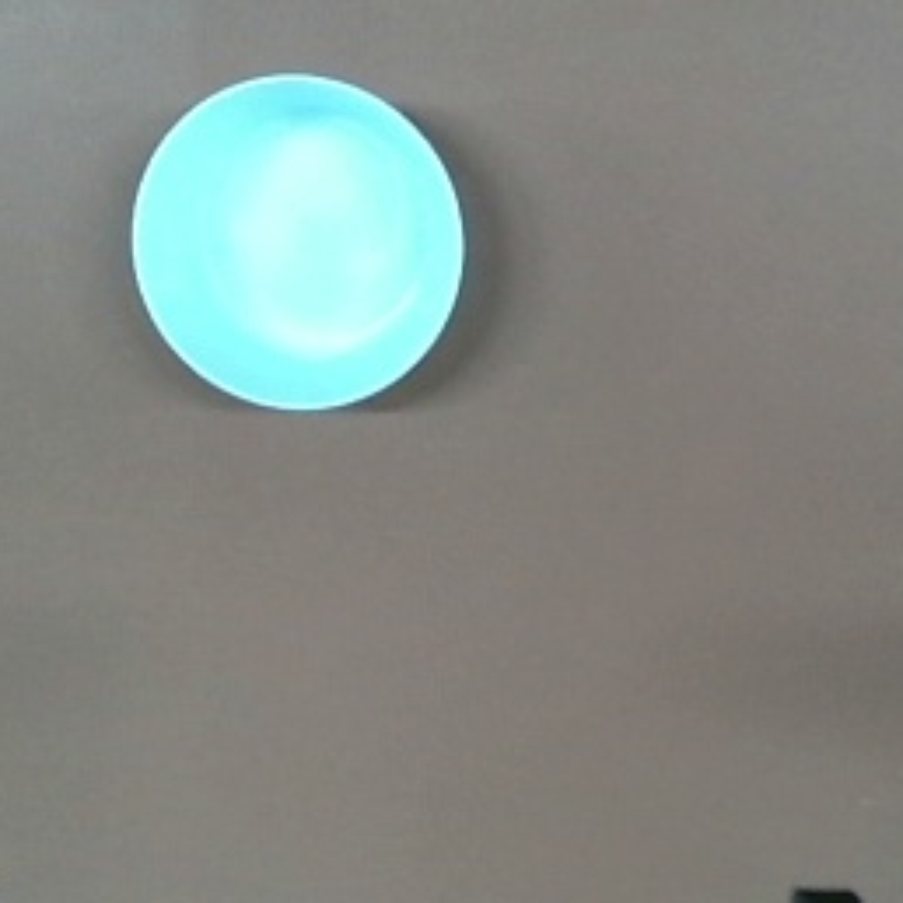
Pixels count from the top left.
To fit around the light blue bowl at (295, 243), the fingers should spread 12.0 cm.
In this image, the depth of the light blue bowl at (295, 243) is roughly 52.6 cm.
